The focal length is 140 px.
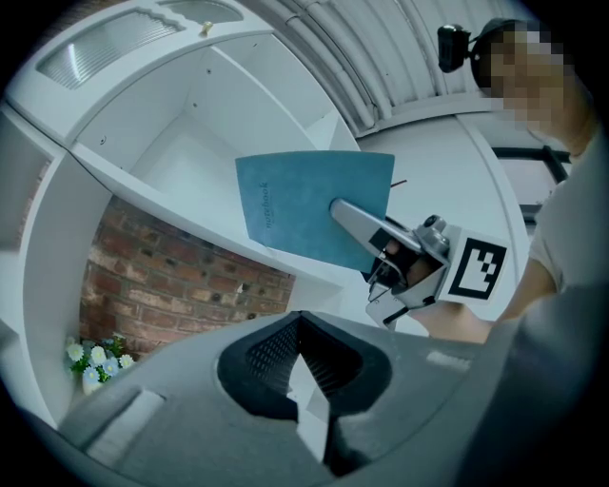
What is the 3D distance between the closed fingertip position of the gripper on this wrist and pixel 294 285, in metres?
0.551

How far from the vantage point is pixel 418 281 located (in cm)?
10.3

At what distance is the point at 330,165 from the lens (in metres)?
0.150

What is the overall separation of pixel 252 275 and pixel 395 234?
1.785ft

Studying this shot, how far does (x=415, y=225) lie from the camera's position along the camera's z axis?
27.70 inches

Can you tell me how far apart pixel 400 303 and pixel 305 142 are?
41.5 centimetres

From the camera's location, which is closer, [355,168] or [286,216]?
[355,168]

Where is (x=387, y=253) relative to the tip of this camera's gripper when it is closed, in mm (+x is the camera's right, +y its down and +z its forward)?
(77, -42, 21)

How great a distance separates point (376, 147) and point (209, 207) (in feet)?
4.589

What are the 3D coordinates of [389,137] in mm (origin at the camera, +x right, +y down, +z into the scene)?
(802, -964, 1030)

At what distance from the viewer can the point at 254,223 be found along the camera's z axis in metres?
0.226

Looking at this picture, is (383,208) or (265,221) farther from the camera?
(265,221)

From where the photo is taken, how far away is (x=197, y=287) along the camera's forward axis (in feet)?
1.326

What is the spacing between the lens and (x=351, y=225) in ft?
0.474

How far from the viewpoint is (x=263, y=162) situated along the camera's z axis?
0.177 m

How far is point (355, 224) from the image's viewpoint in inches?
5.55

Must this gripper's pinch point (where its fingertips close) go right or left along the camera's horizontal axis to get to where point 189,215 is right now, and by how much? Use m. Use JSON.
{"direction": "left", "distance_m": 0.158}

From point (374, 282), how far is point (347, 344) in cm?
11.0

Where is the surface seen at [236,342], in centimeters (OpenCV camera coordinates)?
(-3.3, 5.1, 6.0)

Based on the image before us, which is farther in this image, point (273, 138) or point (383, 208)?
point (273, 138)

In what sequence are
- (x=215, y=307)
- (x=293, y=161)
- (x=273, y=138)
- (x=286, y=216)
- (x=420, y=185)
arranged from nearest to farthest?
(x=293, y=161) < (x=286, y=216) < (x=273, y=138) < (x=215, y=307) < (x=420, y=185)

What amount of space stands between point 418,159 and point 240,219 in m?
1.234

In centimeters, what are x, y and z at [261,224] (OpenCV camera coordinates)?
(-6.5, -2.7, 22.2)

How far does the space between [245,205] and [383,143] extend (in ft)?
4.750

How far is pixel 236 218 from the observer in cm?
45.0

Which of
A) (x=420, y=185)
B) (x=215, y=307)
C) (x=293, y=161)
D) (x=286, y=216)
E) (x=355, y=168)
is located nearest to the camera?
(x=355, y=168)

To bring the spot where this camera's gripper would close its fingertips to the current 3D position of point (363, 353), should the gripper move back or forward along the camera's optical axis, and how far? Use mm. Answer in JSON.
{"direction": "back", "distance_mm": 57}
